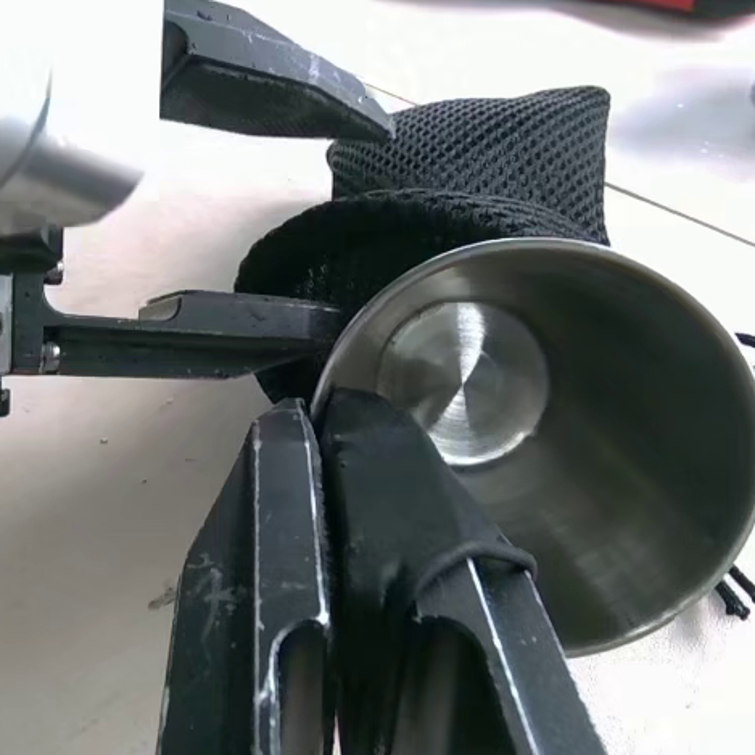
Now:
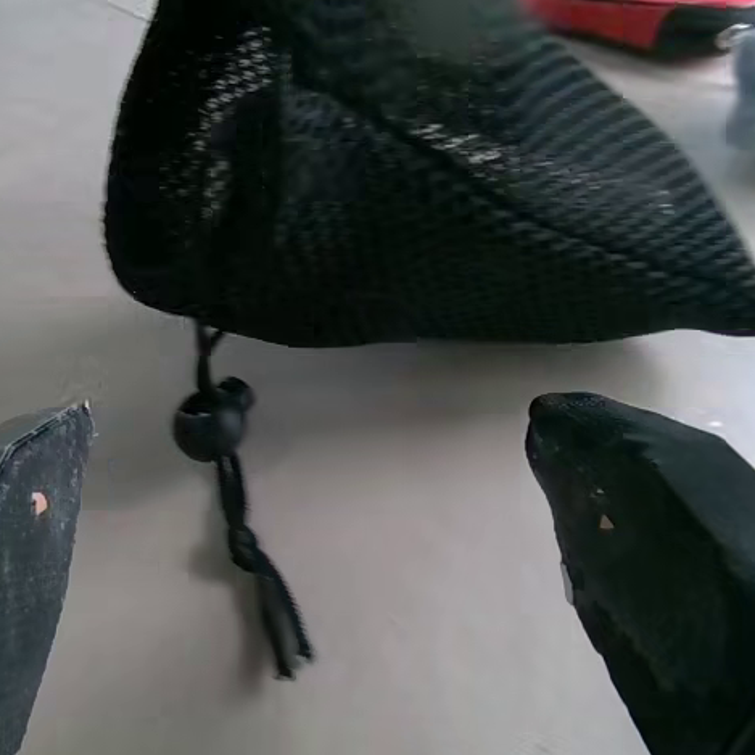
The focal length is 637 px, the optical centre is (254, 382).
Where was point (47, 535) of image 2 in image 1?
on the gripper
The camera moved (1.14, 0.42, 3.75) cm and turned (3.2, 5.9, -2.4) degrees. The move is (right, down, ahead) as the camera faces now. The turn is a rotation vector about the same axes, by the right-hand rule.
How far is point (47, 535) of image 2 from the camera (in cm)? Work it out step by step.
Match in image 1: it moves with the camera, so can't triangulate
Depth ≈ 8.2 cm
